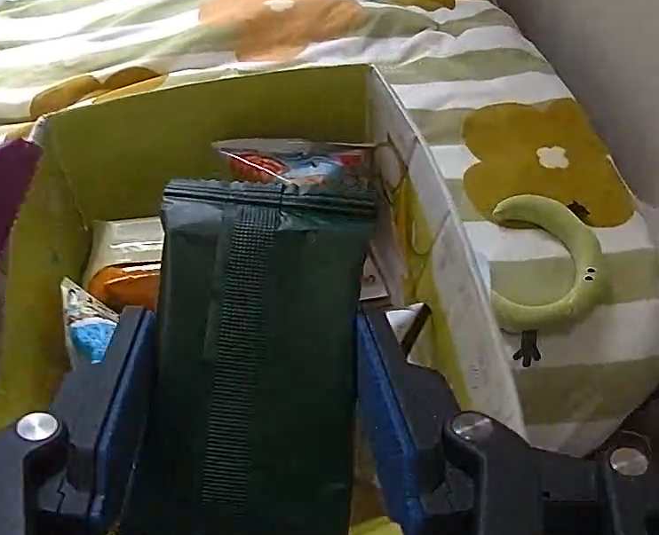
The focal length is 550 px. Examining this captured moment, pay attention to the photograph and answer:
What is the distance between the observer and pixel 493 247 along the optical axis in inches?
24.26

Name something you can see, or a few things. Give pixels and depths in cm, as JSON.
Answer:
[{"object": "dark green snack packet", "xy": [256, 361], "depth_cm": 11.5}, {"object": "red-and-blue packet", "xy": [291, 166], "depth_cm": 34.7}, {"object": "green crescent toy", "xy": [587, 287], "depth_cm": 55.5}]

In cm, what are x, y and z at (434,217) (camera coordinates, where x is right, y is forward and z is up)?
(5.8, 29.5, 2.6)

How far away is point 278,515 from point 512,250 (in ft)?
1.823

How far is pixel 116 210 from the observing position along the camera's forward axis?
37.8cm

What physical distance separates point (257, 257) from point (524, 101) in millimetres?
742

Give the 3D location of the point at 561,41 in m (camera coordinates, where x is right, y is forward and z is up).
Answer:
(0.496, 0.982, 0.439)

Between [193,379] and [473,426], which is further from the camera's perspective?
[193,379]

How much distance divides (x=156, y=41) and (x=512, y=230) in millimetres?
641

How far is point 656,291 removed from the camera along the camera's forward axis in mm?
580

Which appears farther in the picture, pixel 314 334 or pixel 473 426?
pixel 314 334

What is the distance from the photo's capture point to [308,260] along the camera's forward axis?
0.119 metres

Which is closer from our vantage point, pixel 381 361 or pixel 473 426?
pixel 473 426

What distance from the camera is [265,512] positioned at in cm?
10.8

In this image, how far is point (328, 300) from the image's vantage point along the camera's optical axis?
11.8 cm

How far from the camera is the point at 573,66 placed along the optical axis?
960 mm

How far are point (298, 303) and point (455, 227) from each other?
0.565 feet

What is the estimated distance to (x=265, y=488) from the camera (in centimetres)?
10.9
